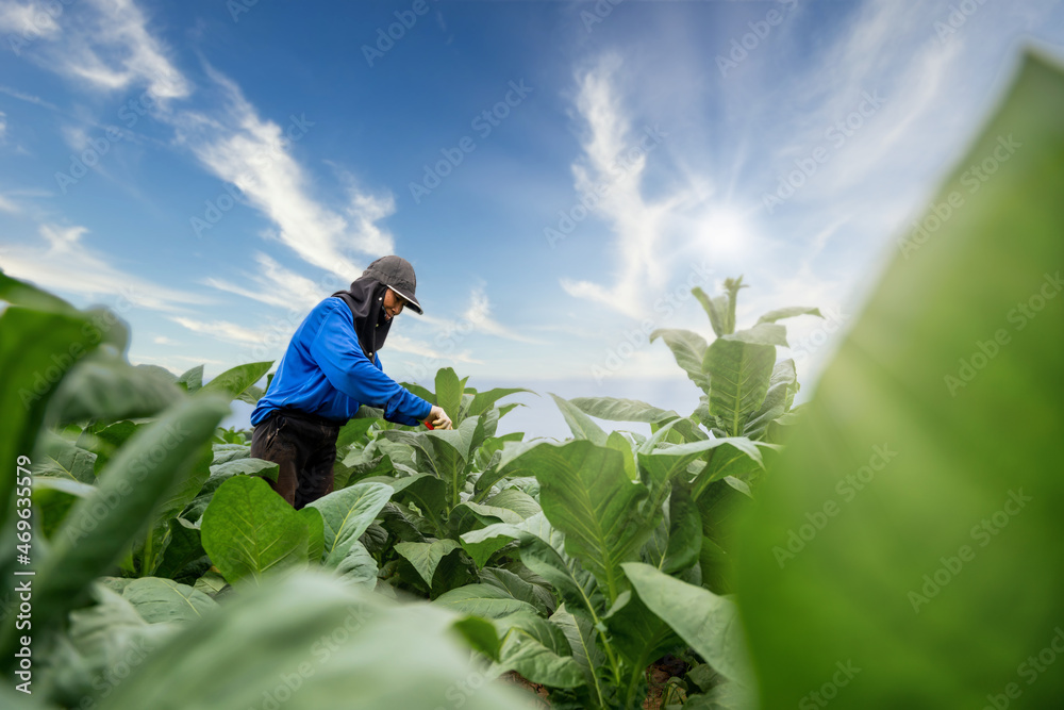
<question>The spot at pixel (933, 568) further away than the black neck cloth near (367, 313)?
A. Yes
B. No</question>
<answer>B</answer>
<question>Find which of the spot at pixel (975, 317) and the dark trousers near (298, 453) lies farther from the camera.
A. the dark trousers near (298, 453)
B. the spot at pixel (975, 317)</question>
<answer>A</answer>
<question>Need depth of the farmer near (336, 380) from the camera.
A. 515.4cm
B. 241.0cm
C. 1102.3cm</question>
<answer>B</answer>
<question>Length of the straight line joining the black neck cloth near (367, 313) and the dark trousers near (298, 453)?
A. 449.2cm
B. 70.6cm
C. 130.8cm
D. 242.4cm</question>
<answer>B</answer>
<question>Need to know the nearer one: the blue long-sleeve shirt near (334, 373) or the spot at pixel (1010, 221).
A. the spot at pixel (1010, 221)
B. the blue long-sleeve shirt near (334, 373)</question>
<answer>A</answer>
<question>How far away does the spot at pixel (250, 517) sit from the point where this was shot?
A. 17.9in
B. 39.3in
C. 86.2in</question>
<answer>B</answer>
